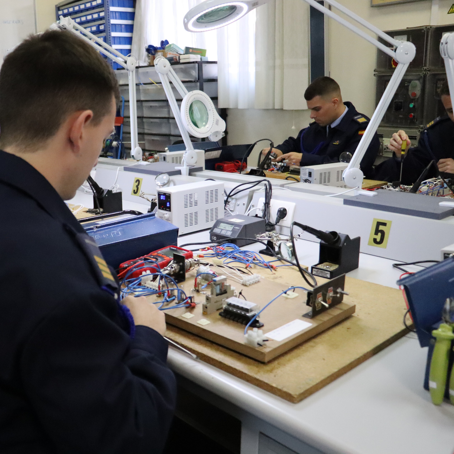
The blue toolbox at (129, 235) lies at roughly 1.67m from the camera.
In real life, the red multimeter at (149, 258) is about 0.18m long.
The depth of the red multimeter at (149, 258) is 1.65m.
